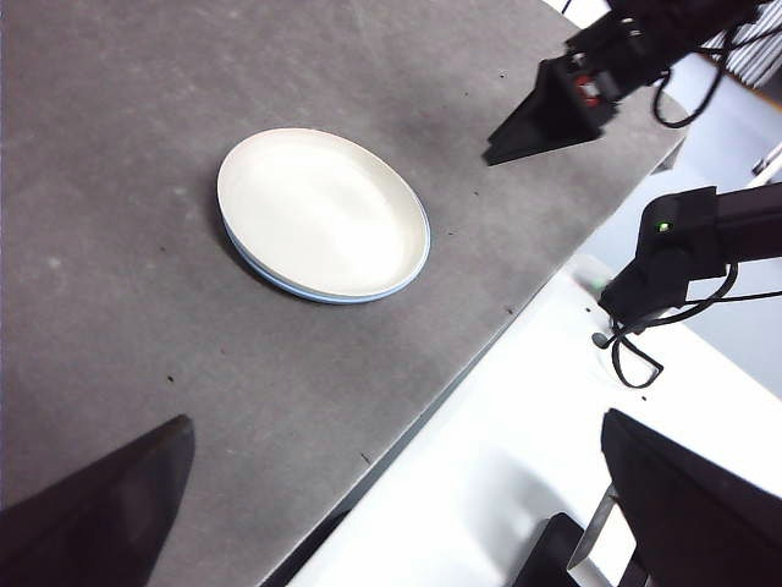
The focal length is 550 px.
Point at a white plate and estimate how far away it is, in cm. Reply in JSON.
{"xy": [319, 214], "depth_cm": 54.6}
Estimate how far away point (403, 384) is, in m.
0.479
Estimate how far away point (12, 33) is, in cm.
56.1
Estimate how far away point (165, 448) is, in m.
0.109
